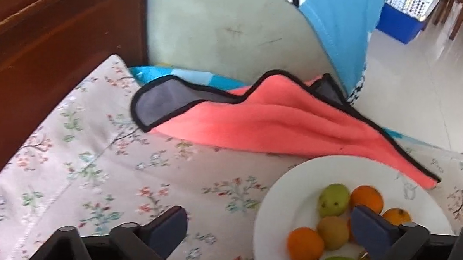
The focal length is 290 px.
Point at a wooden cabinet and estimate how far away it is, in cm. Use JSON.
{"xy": [37, 27], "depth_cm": 18.5}
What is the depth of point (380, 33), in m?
1.559
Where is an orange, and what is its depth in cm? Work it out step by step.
Position in the image: (305, 246)
Edge pixels: (286, 246), (325, 246)
Apparent size = 325 - 286 = 39 px
Actual size: about 2.9 cm
Distance = focal length * actual size / apparent size = 290 * 2.9 / 39 = 21.6 cm
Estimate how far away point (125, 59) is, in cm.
35.3
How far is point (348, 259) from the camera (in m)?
0.202
